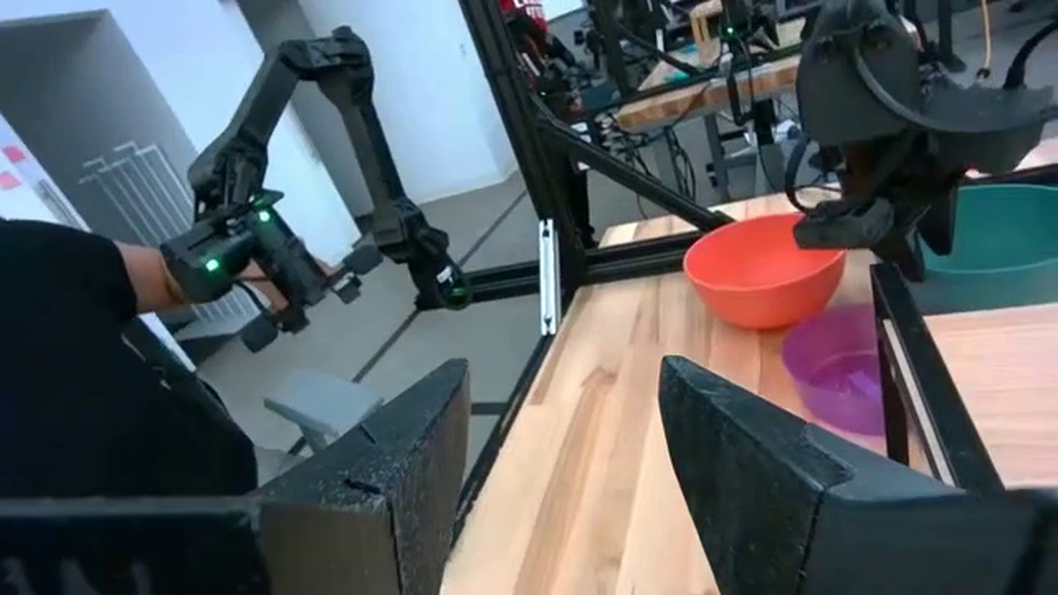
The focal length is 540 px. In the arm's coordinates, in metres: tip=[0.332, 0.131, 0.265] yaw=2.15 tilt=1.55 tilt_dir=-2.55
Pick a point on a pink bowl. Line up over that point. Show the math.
Pink bowl: at (832, 344)
Where the gripper would land: below the picture
Error right in the picture: about 0.188 m
Error up in the picture: about 0.325 m
Picture right, in the arm's axes = (cos(yaw), sin(yaw)) = (cos(2.15), sin(2.15)) = (-0.547, 0.837)
Picture up, in the arm's axes = (-sin(yaw), cos(yaw)) = (-0.837, -0.547)
Move = error right * picture right + error up * picture up = 0.188 * (-0.547, 0.837) + 0.325 * (-0.837, -0.547) = (-0.375, -0.020) m
Goal = tip + move = (0.332, 0.131) + (-0.375, -0.020) = (-0.043, 0.111) m
Distance to move = sqrt((-0.375)^2 + (-0.020)^2) = 0.376 m
Lined up before moving (within 0.02 m)? 0.376 >= 0.02, so no
